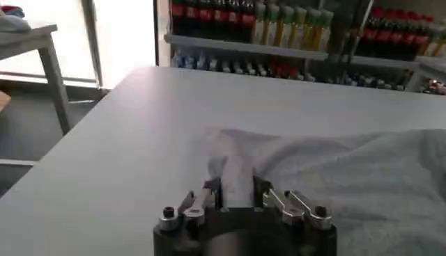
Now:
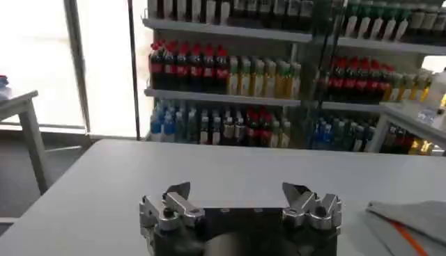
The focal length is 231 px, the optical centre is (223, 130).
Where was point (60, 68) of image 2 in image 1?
[69, 15]
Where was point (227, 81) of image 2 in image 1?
[253, 28]
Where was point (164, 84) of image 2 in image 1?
[186, 30]
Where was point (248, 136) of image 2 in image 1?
hidden
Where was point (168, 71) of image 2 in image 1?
[190, 14]
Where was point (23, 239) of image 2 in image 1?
[92, 136]
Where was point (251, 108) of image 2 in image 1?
[275, 62]
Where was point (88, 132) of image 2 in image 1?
[101, 86]
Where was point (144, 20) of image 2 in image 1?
out of view
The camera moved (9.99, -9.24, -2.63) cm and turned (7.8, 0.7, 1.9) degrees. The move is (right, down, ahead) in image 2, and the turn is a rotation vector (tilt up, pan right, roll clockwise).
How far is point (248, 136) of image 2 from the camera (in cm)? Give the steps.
Match in image 1: hidden, so can't triangulate
Depth ≈ 141.0 cm
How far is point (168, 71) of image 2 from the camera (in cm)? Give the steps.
Match in image 1: (190, 14)
Lens distortion: small
Without the rotation = (190, 14) rotated by (-7.8, -0.7, -1.9) degrees = (186, 52)
Disparity in y = 52 − 71 = -19 px
Pixels from centre = 52 − 130 = -78 px
Depth = (focal length × move down − pixels from centre × move ahead) / disparity = (231 × (-9.24) − (-78) × (-2.63)) / (-19) = (-2134.44 − 205.14) / (-19) = -2339.58 / (-19) = 123.1 cm
